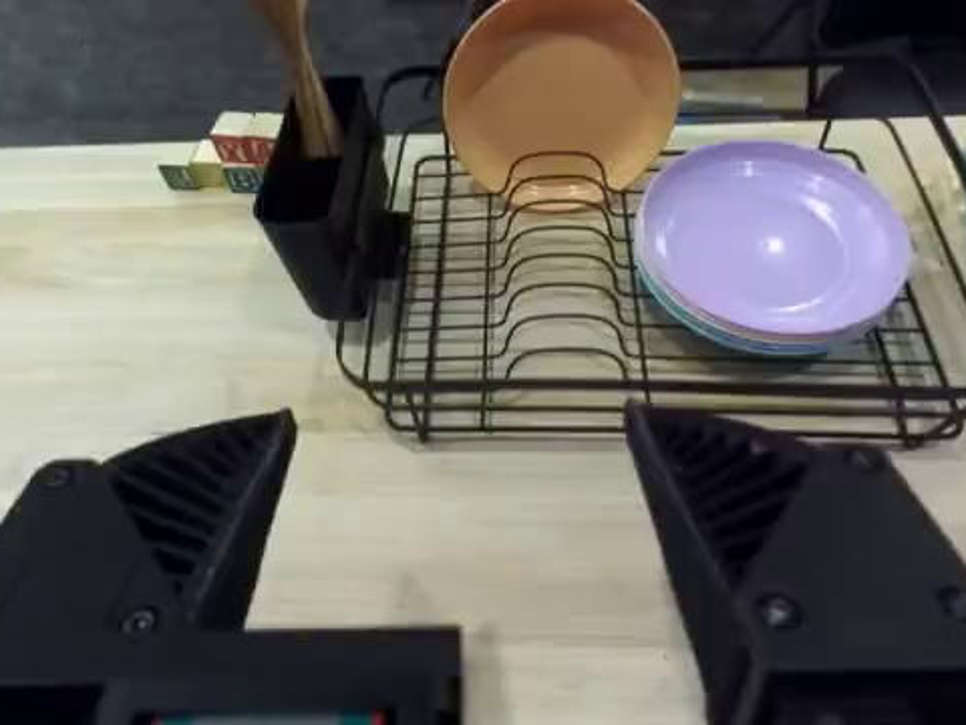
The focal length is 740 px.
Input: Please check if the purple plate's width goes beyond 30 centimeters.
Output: No.
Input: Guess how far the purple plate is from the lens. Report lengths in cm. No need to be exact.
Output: 51 centimeters.
